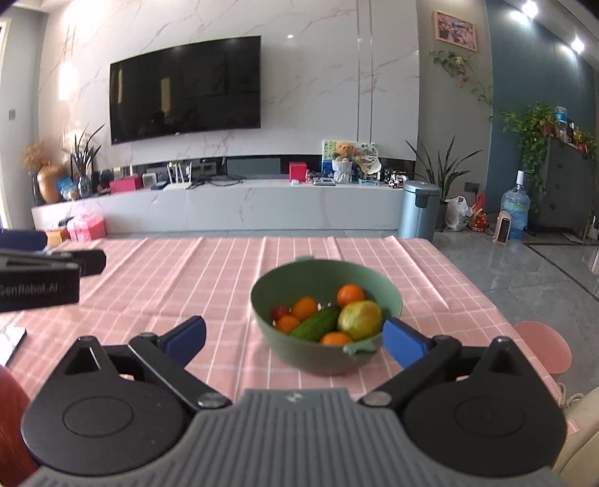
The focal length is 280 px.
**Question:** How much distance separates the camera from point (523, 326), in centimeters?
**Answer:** 59.3 cm

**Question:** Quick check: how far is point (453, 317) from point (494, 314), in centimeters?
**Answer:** 9.7 cm

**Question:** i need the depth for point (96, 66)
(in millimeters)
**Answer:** 1502 mm

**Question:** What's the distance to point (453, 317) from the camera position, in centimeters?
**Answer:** 41.6 cm

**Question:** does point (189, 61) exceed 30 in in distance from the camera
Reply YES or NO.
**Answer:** YES

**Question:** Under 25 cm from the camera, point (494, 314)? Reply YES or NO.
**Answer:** NO

